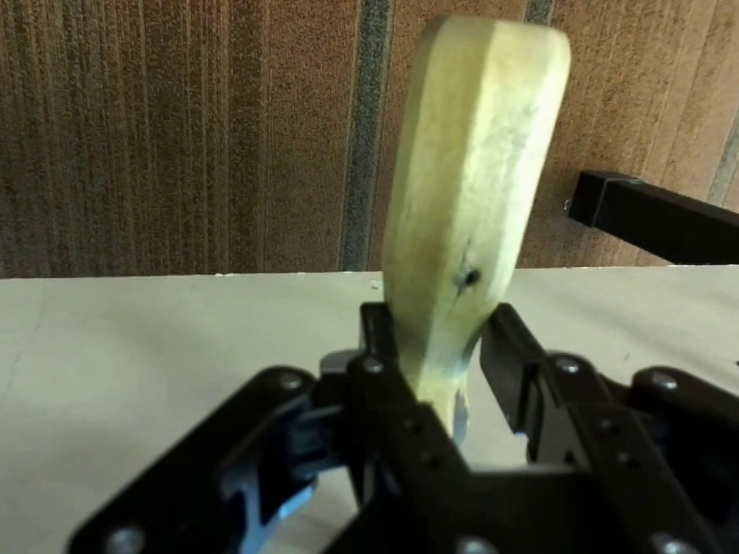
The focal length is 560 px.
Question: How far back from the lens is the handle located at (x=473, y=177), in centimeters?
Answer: 13.3 centimeters

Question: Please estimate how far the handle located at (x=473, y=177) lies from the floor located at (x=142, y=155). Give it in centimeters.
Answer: 85.5 centimeters

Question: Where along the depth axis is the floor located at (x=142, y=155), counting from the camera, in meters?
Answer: 0.877 meters

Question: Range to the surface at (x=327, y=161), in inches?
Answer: 39.2 inches

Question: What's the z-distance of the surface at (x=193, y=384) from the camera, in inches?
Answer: 11.3 inches

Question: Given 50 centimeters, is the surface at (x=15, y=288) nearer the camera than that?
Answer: yes

